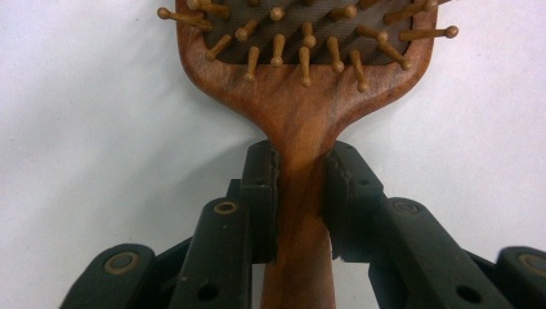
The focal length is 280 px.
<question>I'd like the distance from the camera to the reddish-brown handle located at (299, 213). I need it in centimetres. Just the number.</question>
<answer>8.2</answer>
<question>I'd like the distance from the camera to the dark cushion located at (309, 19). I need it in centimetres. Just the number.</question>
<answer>7.0</answer>
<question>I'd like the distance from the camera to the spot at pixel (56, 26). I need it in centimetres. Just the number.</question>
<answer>10.2</answer>
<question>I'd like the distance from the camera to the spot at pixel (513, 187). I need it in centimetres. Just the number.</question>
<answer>11.0</answer>
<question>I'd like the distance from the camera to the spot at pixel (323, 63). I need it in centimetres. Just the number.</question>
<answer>7.6</answer>
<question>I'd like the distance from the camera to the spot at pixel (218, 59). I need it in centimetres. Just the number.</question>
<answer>7.7</answer>
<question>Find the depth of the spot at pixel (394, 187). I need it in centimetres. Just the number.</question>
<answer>11.0</answer>
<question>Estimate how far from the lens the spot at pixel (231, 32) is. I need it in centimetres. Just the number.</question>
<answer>7.3</answer>
